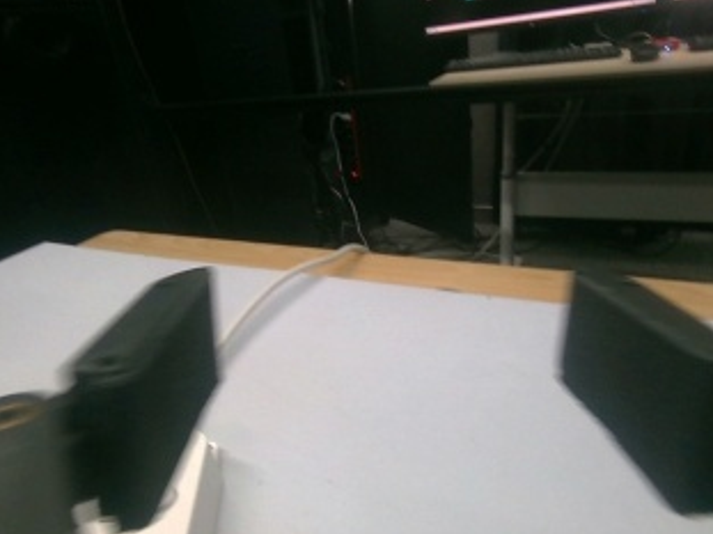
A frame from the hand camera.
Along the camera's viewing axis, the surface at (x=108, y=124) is four feet out.
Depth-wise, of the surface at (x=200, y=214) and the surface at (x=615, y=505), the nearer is the surface at (x=615, y=505).
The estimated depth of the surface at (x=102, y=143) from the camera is four feet.
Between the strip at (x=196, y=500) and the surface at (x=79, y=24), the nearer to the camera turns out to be the strip at (x=196, y=500).
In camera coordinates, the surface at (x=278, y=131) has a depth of six feet.
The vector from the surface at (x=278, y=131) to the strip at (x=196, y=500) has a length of five feet.
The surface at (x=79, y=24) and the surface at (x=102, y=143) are one foot apart.
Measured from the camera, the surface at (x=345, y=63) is seven feet away.
